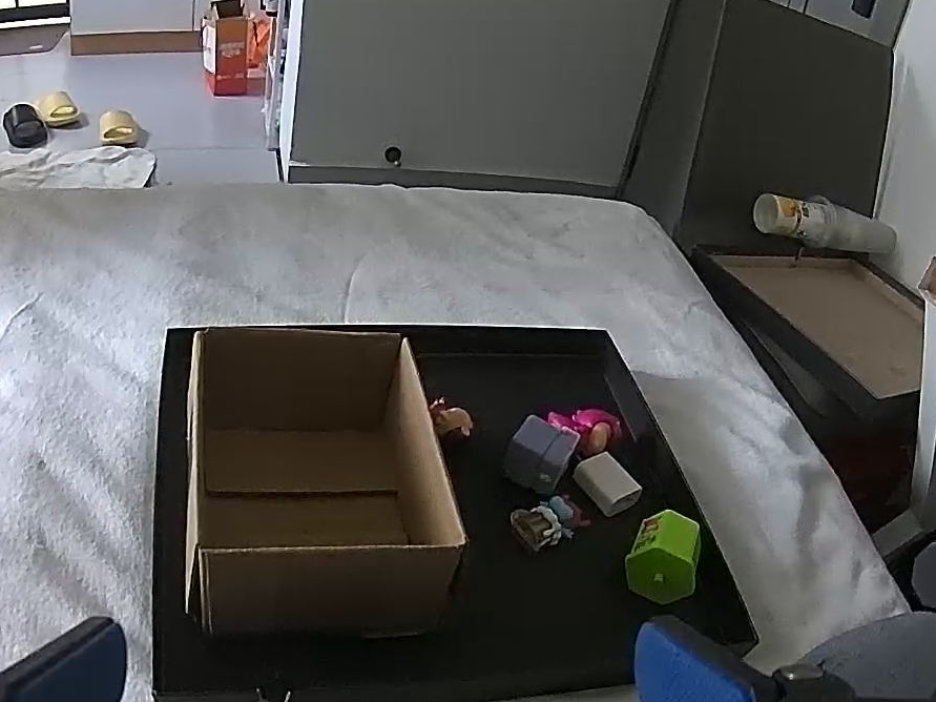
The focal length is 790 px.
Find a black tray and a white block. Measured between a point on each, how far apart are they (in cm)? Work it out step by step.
Black tray: at (185, 670), depth ≈ 43.7 cm
White block: at (607, 483), depth ≈ 59.3 cm
Offset in the image plane ≈ 30.7 cm
Depth offset = 59.3 − 43.7 = 15.6 cm
Straight-line distance = √(offset in the image plane² + depth offset²) = √(30.7² + 15.6²) = 34.4 cm
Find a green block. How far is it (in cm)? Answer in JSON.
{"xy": [663, 557], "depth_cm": 51.6}
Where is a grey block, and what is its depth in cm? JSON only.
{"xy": [542, 452], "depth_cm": 57.5}
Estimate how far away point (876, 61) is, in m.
0.991
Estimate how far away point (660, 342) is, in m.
0.777
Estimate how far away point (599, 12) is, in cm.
166.2
